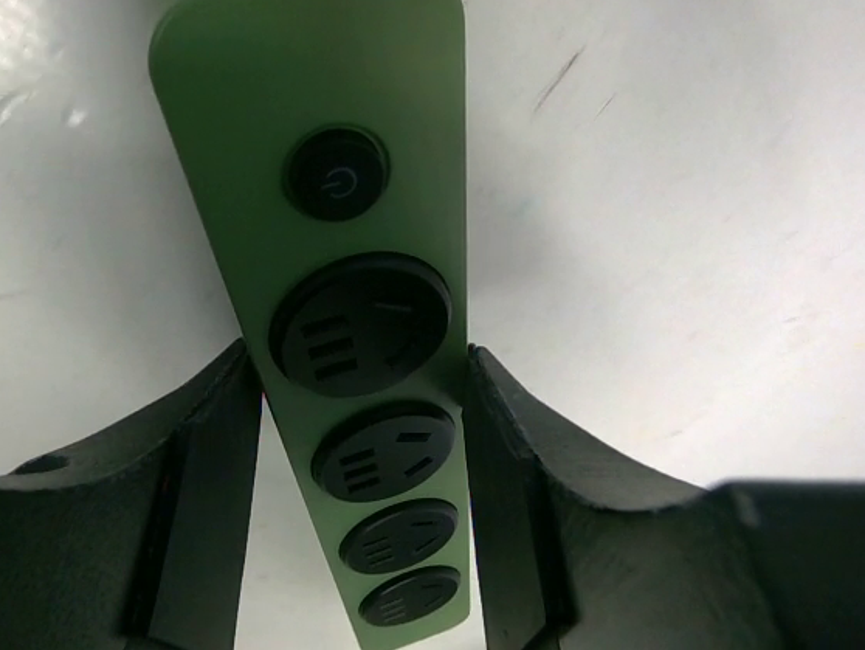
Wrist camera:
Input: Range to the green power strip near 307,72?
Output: about 0.085 m
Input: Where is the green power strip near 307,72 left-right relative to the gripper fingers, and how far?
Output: left by 0.006 m
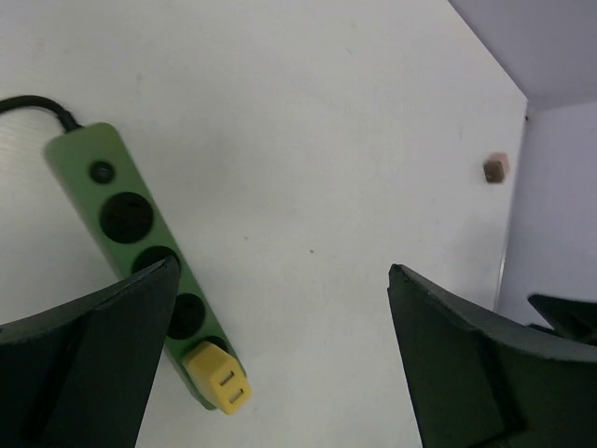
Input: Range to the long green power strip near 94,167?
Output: about 0.241 m
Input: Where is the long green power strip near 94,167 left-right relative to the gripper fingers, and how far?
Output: left by 0.130 m
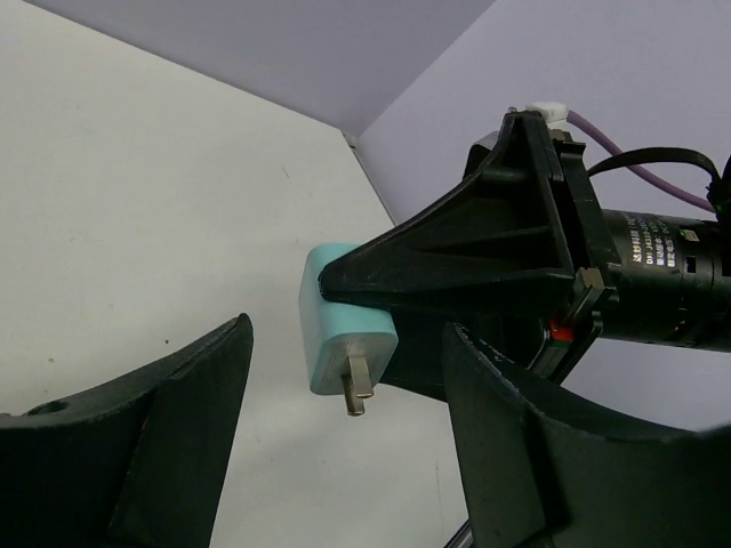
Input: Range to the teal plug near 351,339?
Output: about 0.146 m
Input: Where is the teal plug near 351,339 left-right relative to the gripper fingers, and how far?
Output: right by 0.002 m
